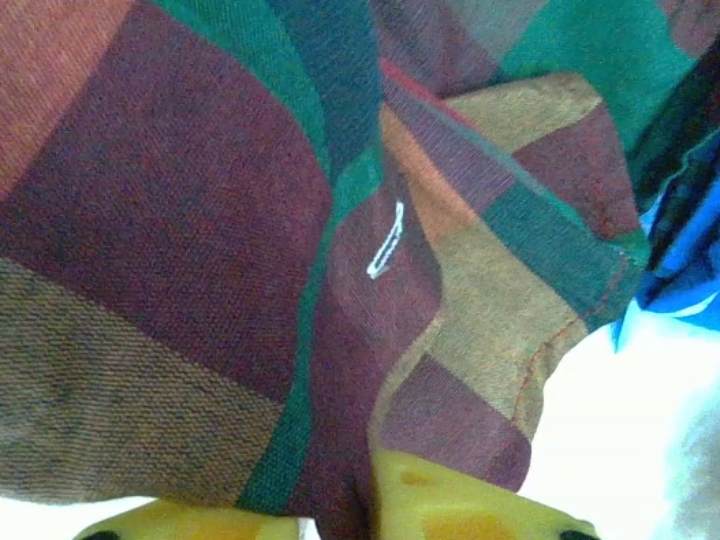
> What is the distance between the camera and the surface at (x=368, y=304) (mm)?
100 mm
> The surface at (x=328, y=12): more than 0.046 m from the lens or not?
yes
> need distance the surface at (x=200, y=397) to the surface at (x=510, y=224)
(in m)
0.080 m
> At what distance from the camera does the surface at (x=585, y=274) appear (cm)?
13.4 cm
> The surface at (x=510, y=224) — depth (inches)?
4.8 in
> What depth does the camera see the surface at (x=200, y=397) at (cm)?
6.7 cm
